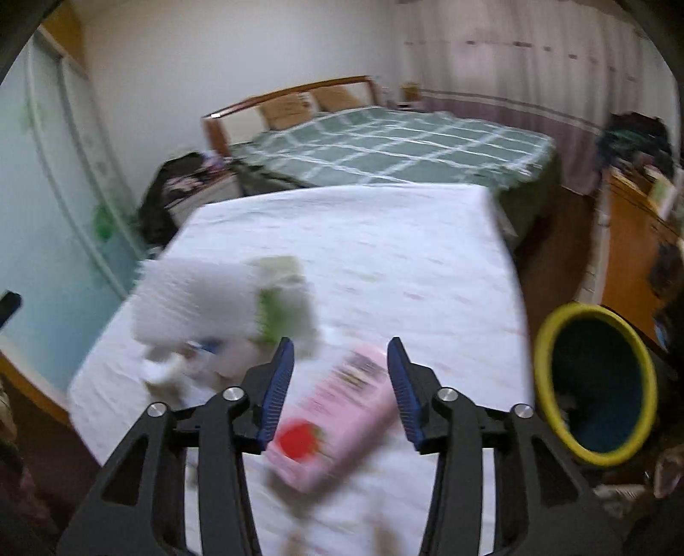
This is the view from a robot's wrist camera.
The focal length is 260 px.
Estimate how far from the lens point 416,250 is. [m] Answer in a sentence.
From where the picture was taken, point 416,250 is about 0.335 meters away.
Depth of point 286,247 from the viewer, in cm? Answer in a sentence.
Along the camera's viewing axis, point 286,247 is 39.6 centimeters out.
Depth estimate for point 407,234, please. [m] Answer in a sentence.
From the lens, point 407,234 is about 0.364 meters away.
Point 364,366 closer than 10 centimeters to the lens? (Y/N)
N
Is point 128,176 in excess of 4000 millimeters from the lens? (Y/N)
N
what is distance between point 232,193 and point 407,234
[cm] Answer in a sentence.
The vector from point 232,193 to point 407,234 has a length of 193.3 centimeters.
